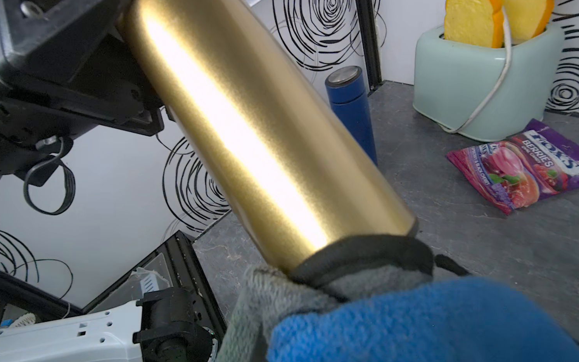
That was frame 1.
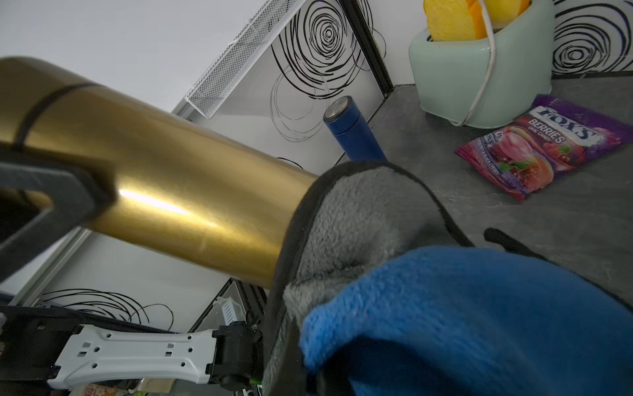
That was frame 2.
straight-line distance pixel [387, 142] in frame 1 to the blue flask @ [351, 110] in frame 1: 21.6 cm
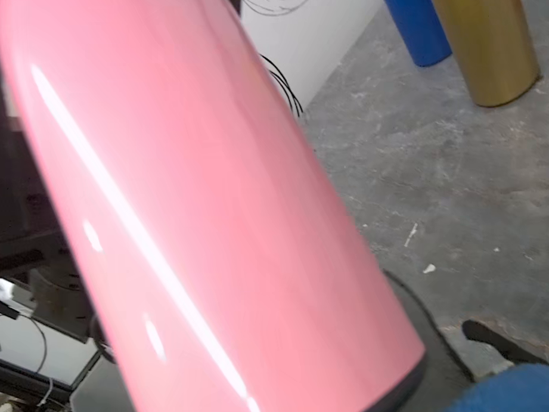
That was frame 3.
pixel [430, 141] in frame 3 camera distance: 44.7 cm
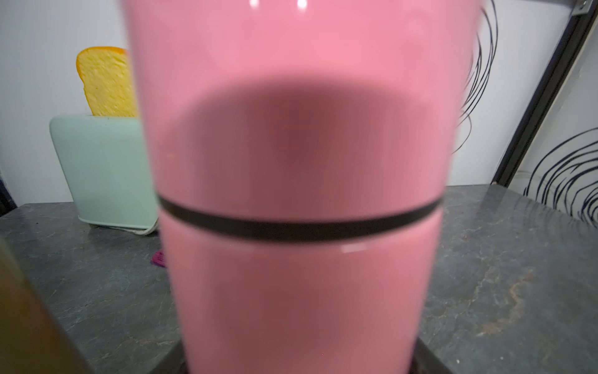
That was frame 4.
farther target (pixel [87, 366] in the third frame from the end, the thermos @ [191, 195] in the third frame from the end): Pixel [87, 366] in the third frame from the end
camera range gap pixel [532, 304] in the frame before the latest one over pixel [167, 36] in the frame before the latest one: 19.0 cm
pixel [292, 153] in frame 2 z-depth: 68.6 cm
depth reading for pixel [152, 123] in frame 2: 9.4 cm
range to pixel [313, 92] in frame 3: 76.4 cm
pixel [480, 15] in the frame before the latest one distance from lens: 35.8 cm
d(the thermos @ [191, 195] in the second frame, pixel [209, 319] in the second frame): 71.7 cm
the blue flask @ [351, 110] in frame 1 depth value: 44.9 cm
